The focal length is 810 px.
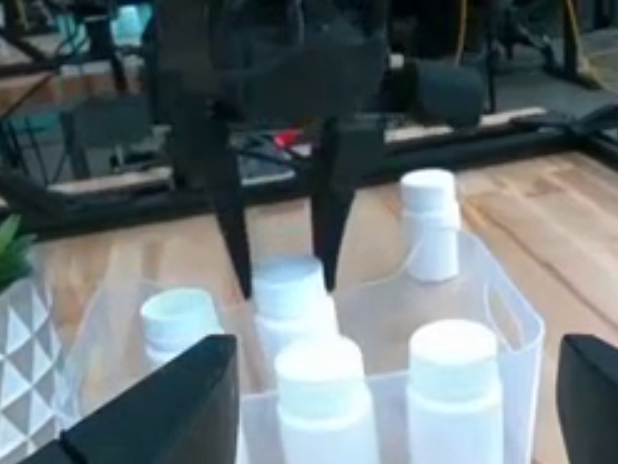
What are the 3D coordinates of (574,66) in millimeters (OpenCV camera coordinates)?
(1503, -936, 4534)

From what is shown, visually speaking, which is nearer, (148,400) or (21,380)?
(148,400)

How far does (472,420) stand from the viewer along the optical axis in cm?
31.7

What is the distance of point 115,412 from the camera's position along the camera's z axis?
8.3cm

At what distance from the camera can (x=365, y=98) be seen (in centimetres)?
37.2

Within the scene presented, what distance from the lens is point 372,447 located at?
0.318 metres

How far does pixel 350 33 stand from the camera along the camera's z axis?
363mm

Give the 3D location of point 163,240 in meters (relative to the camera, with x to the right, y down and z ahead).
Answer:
(-0.126, 0.008, 0.715)

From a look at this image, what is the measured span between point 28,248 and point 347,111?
15.2 centimetres

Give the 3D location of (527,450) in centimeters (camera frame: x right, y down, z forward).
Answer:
(9.3, 9.2, 33.9)

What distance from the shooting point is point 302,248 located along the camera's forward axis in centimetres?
66.4

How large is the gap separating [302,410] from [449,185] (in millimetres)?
279

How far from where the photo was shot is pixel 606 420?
0.088 metres

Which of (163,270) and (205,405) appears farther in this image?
(163,270)

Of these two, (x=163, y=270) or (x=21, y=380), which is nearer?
(x=21, y=380)

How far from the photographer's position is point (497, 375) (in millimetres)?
317

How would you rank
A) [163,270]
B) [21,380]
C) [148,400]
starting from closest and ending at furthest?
[148,400] → [21,380] → [163,270]

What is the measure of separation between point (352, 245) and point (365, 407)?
0.341 meters

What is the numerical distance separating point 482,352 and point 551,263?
27.5 centimetres

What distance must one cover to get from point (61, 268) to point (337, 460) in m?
0.433

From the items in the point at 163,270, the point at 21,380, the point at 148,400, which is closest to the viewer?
the point at 148,400

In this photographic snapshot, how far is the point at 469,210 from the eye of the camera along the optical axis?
2.236 ft

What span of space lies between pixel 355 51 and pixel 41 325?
6.96 inches
